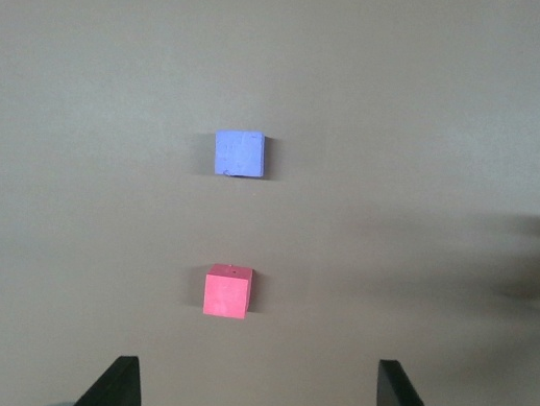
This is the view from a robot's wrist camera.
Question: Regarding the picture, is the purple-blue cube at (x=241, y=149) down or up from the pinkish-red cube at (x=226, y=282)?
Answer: up

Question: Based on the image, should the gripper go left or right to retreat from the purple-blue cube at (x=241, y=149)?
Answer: right

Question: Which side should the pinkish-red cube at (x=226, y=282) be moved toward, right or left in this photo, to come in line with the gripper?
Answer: right

